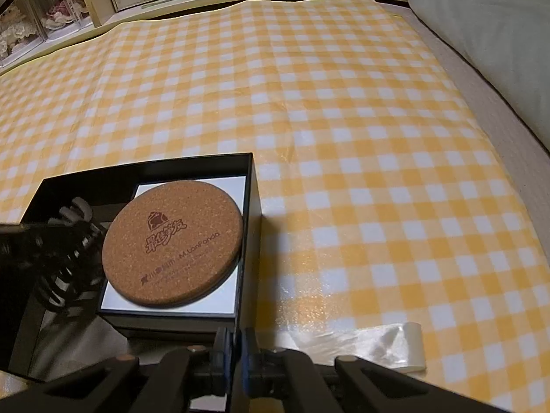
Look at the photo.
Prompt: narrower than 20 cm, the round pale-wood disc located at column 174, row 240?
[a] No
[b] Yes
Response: b

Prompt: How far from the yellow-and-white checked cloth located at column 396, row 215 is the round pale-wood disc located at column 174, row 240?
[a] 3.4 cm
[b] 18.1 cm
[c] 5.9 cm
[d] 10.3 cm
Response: b

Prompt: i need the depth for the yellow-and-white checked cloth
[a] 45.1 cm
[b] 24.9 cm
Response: b

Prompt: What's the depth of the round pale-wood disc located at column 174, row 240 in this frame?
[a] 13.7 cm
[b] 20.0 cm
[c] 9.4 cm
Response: b

